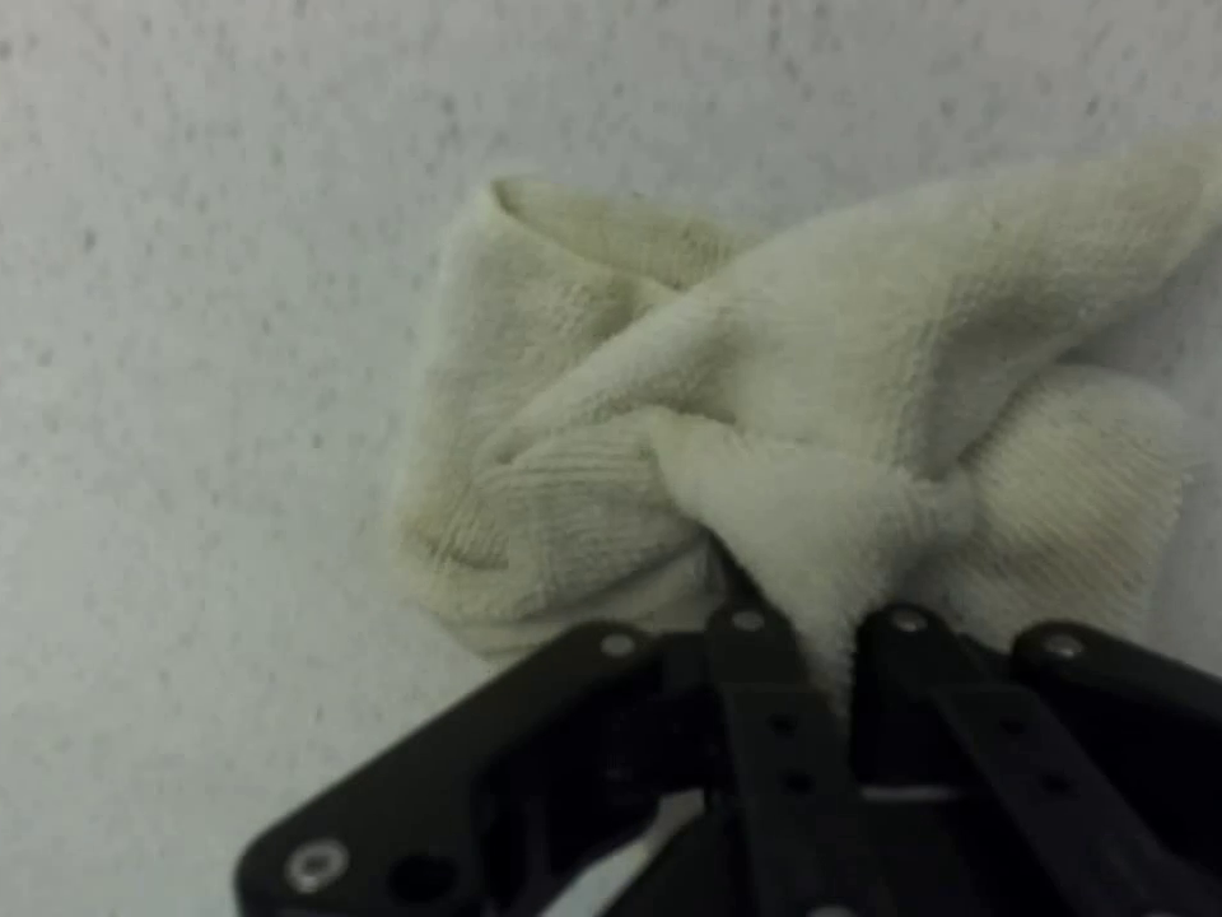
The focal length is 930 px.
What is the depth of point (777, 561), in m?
0.14
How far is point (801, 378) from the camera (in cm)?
14.0
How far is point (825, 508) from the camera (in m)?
0.13
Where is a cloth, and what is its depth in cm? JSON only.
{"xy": [820, 344], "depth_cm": 13.8}
